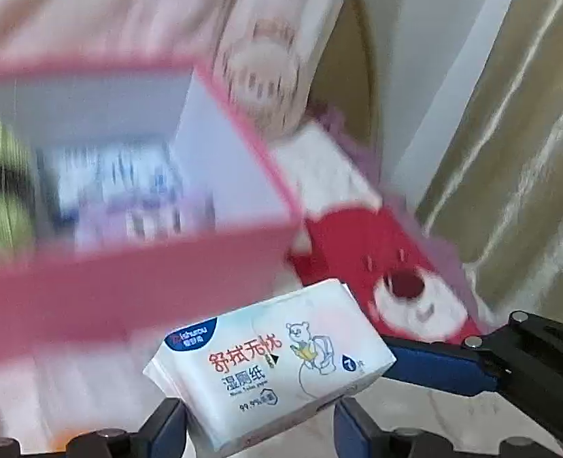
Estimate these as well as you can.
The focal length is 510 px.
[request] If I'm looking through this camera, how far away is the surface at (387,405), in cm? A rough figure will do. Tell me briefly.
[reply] The camera is 38 centimeters from the surface at (387,405).
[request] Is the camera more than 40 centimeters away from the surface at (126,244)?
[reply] no
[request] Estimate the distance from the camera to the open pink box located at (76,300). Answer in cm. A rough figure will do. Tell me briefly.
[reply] Maybe 28 centimeters.
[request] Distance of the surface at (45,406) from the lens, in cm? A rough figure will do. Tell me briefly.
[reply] Roughly 27 centimeters.
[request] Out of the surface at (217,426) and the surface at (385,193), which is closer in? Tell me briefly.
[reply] Looks like the surface at (217,426).
